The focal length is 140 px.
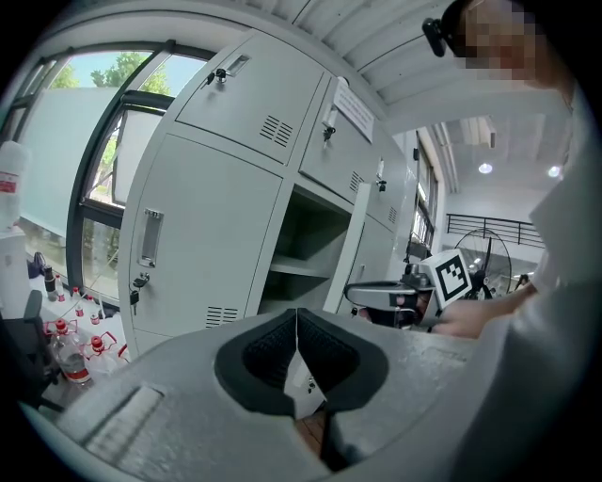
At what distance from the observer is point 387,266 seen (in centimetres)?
61.5

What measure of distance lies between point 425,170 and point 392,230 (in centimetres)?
476.7

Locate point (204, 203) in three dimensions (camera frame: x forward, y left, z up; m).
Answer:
(0.236, 0.181, 0.067)

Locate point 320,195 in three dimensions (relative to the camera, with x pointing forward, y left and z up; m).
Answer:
(0.365, -0.054, 0.117)

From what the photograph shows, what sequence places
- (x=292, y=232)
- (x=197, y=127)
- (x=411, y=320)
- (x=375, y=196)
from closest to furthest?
(x=411, y=320) < (x=197, y=127) < (x=375, y=196) < (x=292, y=232)

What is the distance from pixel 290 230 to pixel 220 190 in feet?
1.788

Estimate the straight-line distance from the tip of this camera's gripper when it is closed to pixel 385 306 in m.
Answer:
0.139

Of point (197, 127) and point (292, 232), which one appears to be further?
point (292, 232)

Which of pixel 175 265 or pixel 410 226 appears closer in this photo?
pixel 175 265

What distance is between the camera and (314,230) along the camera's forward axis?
65.8 centimetres

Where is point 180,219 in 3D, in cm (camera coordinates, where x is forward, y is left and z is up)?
(21.6, 22.2, 3.6)

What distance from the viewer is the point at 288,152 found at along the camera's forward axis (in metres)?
0.304

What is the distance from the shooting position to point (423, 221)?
10.478 ft

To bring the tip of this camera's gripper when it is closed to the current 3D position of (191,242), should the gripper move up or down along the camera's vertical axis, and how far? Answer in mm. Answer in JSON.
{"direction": "up", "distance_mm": 47}

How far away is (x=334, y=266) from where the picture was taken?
0.513 metres

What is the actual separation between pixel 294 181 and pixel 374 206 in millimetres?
346

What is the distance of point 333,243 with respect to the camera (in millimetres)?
544

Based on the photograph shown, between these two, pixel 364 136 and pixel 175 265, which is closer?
pixel 175 265

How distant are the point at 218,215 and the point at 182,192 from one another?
0.266 ft

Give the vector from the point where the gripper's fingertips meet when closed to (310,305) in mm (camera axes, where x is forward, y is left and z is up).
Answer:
(449, -38, -223)

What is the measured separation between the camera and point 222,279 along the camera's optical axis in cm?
27.1

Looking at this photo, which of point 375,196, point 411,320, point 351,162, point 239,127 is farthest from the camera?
point 375,196

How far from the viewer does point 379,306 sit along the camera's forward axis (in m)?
0.180

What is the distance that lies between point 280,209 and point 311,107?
0.312 metres

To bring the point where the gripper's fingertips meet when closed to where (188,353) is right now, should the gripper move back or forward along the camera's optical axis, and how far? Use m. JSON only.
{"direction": "back", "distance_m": 0.067}

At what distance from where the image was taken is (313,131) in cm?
32.3

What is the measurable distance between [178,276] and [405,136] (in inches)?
112.98
